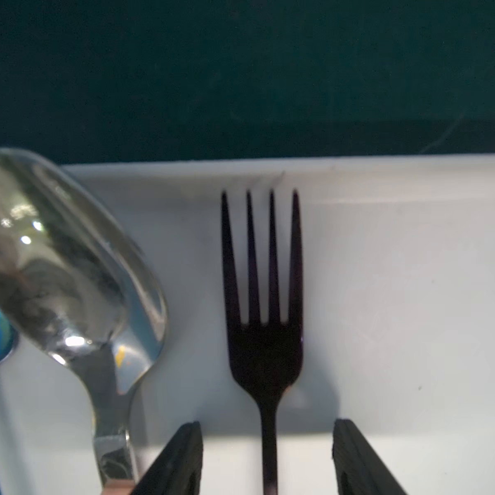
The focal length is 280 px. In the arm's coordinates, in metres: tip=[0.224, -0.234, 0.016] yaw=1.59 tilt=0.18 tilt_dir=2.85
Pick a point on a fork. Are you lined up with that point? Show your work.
Fork: at (262, 343)
Where the gripper would land: (270, 410)
Gap right in the image ≈ -0.003 m
Gap up in the image ≈ 0.024 m
Image right, in the arm's axes = (cos(yaw), sin(yaw)) = (cos(1.59), sin(1.59)) = (-0.019, 1.000)
Image up, in the arm's axes = (-sin(yaw), cos(yaw)) = (-1.000, -0.019)
Move = gap right * image right + gap up * image up = -0.003 * (-0.019, 1.000) + 0.024 * (-1.000, -0.019) = (-0.024, -0.003) m
Target = tip + move = (0.224, -0.234) + (-0.024, -0.003) = (0.200, -0.237) m
Length of the move = sqrt((-0.024)^2 + (-0.003)^2) = 0.024 m
Lined up (within 0.02 m)? 0.024 >= 0.02, so no
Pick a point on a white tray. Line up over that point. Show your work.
White tray: at (477, 300)
Where the gripper would land: (270, 410)
Gap right in the image ≈ 0.067 m
Gap up in the image ≈ 0.037 m
Image right, in the arm's axes = (cos(yaw), sin(yaw)) = (cos(1.59), sin(1.59)) = (-0.019, 1.000)
Image up, in the arm's axes = (-sin(yaw), cos(yaw)) = (-1.000, -0.019)
Move = gap right * image right + gap up * image up = 0.067 * (-0.019, 1.000) + 0.037 * (-1.000, -0.019) = (-0.038, 0.066) m
Target = tip + move = (0.224, -0.234) + (-0.038, 0.066) = (0.186, -0.168) m
Length of the move = sqrt((-0.038)^2 + 0.066^2) = 0.076 m
Lined up to begin with (within 0.02 m)? 0.076 >= 0.02, so no
